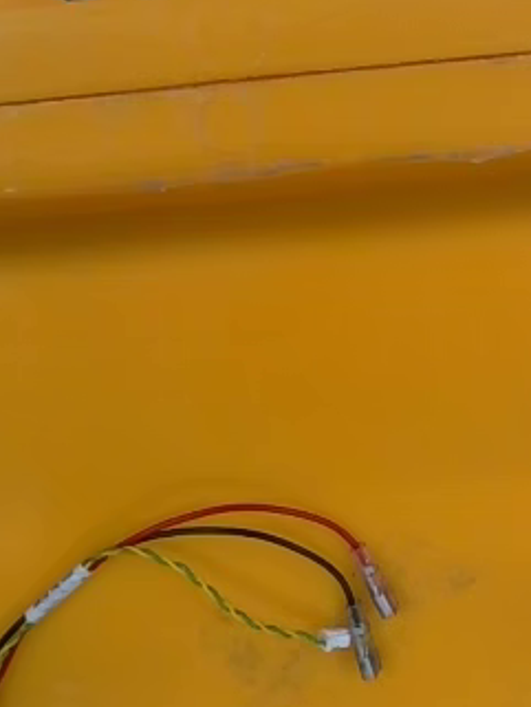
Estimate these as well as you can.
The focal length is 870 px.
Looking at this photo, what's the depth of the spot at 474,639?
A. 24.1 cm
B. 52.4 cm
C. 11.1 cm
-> A.
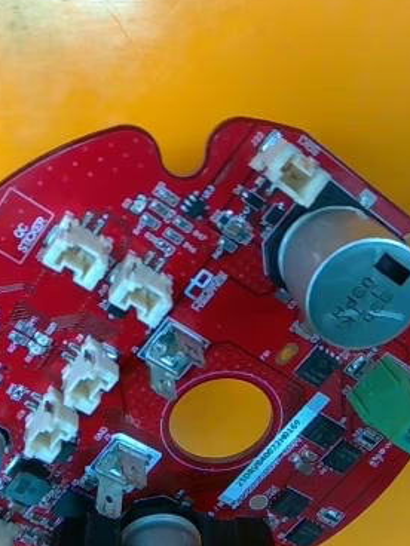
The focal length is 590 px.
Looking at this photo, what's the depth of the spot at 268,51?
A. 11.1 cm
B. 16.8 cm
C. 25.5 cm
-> A.
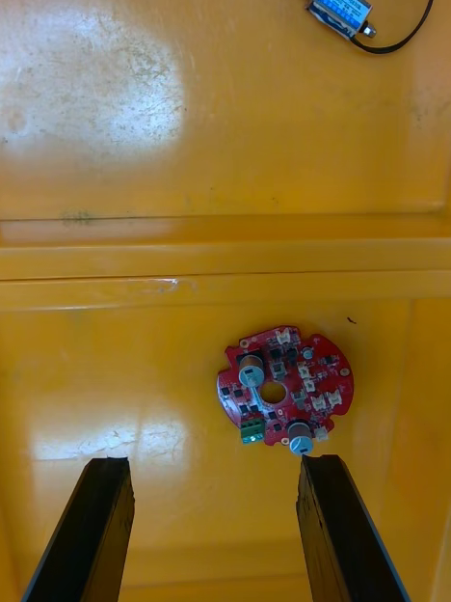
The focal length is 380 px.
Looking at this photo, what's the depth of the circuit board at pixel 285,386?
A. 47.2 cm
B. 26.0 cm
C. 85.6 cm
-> B.
